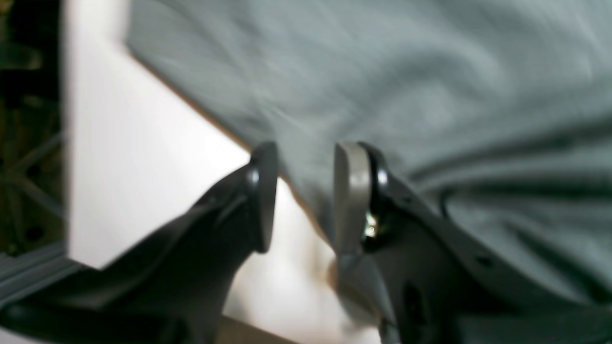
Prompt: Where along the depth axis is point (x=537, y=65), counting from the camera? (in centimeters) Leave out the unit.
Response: 16.1

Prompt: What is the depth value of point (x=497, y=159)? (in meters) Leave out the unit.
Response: 0.160

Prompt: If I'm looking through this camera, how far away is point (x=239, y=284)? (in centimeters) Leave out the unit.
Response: 21.1

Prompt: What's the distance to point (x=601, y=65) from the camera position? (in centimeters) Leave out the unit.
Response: 15.0

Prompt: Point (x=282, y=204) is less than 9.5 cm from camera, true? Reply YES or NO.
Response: NO

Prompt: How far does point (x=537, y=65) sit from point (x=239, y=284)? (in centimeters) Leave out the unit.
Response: 25.7

